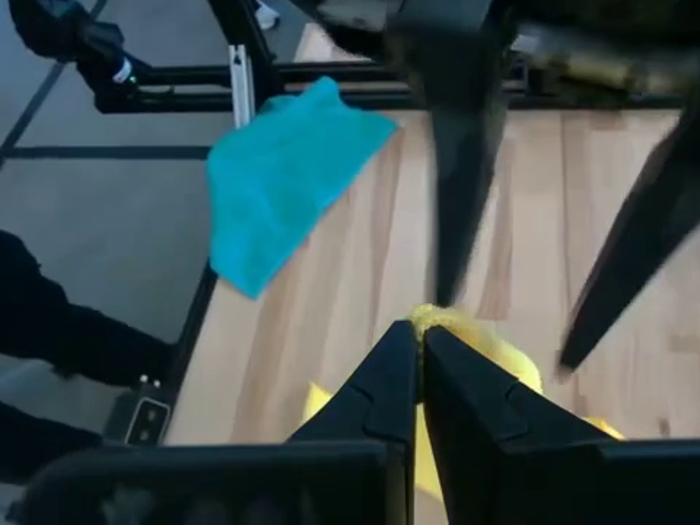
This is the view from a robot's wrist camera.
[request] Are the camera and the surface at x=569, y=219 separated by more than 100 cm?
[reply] no
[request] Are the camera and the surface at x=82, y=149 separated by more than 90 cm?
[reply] yes
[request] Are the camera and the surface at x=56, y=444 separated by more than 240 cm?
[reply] no
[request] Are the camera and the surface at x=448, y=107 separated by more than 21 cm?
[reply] no
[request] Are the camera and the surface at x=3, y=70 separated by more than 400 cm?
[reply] no
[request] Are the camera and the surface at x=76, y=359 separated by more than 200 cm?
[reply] no
